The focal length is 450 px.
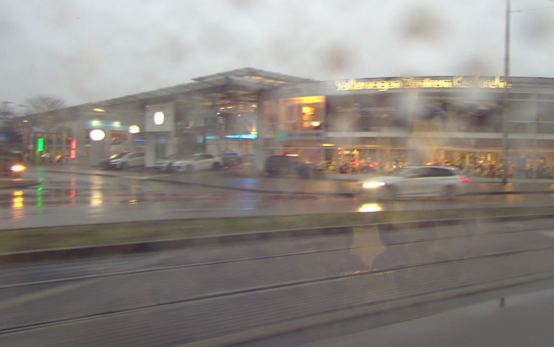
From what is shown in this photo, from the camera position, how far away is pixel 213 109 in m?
38.7

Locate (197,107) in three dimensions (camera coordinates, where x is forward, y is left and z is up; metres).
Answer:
(40.15, 7.12, 5.68)

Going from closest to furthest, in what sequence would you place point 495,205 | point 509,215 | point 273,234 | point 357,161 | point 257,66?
point 273,234
point 509,215
point 495,205
point 357,161
point 257,66

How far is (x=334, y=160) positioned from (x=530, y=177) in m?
14.1

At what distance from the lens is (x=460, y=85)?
3099cm

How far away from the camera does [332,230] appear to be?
8865 millimetres

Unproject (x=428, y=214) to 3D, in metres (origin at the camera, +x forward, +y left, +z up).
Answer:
(10.56, -3.62, -0.93)

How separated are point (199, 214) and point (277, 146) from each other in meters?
27.9

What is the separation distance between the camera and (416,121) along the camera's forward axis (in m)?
31.6

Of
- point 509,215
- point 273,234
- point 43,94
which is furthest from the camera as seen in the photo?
point 43,94

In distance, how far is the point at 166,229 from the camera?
25.2ft

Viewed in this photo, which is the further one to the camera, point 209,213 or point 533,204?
point 533,204

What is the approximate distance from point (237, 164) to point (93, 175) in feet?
82.0

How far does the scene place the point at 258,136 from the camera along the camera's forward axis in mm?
39333

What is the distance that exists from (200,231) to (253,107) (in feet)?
107

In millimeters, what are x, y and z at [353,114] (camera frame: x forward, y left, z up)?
(33248, -5740, 4253)

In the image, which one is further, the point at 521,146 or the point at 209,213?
the point at 521,146

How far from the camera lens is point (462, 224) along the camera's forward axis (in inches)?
383

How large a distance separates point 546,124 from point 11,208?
3815 cm

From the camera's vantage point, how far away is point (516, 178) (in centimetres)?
3107

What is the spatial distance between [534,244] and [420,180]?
11.0m

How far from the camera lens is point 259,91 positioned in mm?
39032

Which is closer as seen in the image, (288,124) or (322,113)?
(322,113)
